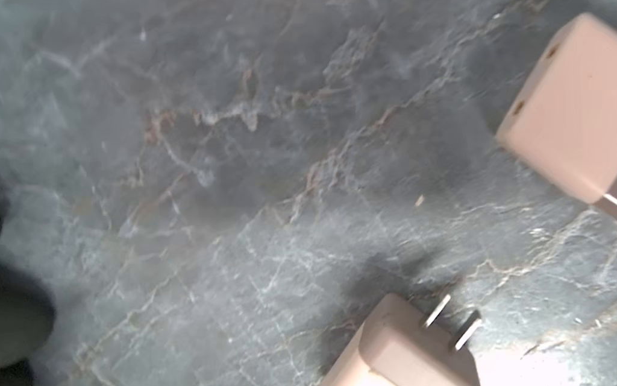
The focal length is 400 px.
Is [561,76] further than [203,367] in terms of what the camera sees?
No

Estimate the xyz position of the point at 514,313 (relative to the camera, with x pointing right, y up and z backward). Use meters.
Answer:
(0.074, -0.041, -0.131)

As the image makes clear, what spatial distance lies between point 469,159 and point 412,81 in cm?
3.1

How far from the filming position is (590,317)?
124 mm

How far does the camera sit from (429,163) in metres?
0.133

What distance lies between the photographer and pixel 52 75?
0.160 meters

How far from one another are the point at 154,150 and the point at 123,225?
28 mm

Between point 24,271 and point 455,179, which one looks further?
point 24,271

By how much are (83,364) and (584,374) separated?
187 millimetres

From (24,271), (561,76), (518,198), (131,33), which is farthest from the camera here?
(24,271)

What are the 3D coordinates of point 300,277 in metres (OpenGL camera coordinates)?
(-0.001, -0.028, -0.149)

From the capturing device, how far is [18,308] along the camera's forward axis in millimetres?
162

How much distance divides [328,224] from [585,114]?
0.287ft

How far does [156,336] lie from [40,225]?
5.3 cm

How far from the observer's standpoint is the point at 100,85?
0.514 ft

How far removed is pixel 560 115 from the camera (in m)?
0.098

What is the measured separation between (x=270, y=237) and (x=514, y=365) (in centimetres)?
9.9

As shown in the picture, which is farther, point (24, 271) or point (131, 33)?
point (24, 271)

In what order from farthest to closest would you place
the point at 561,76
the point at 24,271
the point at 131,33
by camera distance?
the point at 24,271
the point at 131,33
the point at 561,76

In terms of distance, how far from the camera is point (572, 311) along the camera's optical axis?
126mm

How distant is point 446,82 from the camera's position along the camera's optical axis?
128mm

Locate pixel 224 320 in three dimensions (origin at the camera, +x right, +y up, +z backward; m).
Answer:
(-0.028, -0.044, -0.158)

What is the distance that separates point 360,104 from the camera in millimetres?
136
